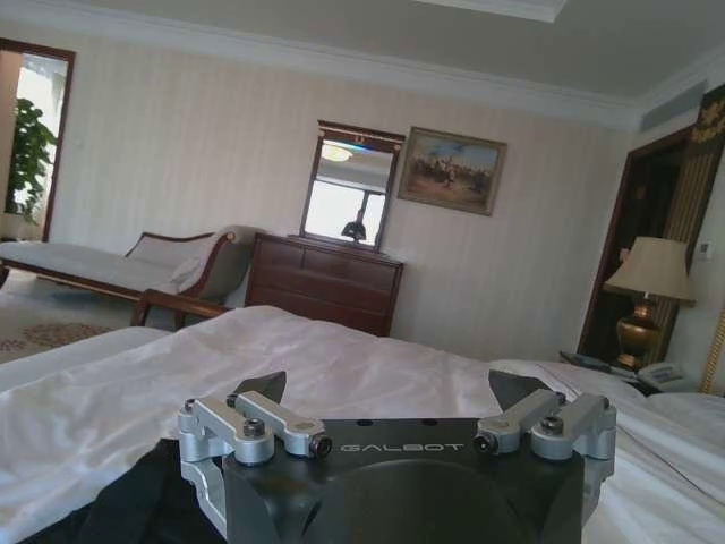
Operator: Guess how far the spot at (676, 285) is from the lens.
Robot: 224 centimetres.
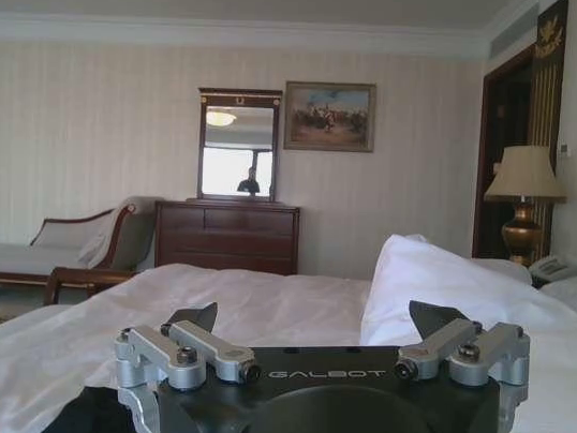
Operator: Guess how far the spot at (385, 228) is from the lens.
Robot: 374 centimetres.
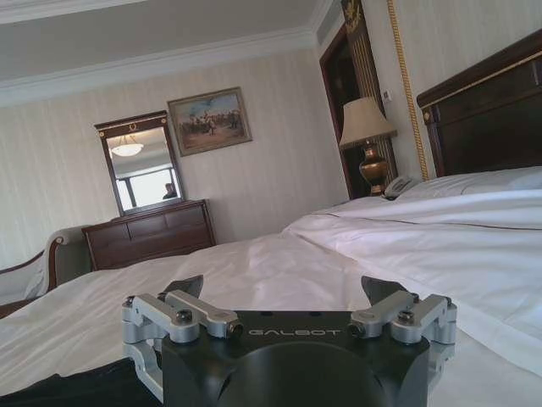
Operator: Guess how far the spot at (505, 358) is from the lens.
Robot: 34 centimetres.
